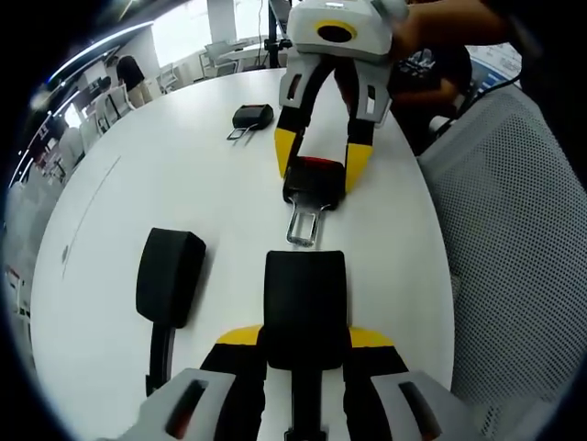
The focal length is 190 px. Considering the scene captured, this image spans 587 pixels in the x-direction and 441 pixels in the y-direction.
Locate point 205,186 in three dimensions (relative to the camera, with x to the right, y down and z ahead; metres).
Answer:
(-0.104, -0.051, 0.189)

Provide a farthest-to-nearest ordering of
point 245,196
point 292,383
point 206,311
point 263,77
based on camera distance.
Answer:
1. point 263,77
2. point 245,196
3. point 206,311
4. point 292,383

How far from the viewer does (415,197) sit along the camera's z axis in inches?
7.13

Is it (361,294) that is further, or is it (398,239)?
(398,239)

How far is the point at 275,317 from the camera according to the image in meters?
0.100

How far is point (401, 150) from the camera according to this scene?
0.221 metres

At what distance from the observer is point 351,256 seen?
151mm

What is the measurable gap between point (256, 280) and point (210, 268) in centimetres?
4.2

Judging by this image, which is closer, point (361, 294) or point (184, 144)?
point (361, 294)

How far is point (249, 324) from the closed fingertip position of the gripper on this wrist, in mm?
43

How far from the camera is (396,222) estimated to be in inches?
6.55

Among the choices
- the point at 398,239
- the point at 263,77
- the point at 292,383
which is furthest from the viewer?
the point at 263,77

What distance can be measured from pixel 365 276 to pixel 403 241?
2.00 inches

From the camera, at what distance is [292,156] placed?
169 millimetres

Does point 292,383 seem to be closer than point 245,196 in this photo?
Yes

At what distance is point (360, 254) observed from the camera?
15.2cm

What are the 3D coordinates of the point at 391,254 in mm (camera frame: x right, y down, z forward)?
(76, 18, 152)

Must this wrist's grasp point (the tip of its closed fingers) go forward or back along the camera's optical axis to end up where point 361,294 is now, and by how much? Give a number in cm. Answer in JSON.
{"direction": "forward", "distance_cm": 2.1}

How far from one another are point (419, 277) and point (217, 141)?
0.289 m

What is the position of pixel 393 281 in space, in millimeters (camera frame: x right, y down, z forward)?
(75, 39, 140)

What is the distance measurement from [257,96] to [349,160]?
286 millimetres

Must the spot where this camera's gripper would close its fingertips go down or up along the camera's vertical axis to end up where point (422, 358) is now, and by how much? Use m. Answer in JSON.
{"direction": "down", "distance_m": 0.041}

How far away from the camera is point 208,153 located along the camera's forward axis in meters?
0.219

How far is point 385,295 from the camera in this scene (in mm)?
136

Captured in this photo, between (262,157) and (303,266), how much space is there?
0.152 metres

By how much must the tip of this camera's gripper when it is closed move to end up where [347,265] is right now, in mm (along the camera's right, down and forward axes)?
(32, -33, 32)

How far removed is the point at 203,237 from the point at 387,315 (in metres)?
0.168
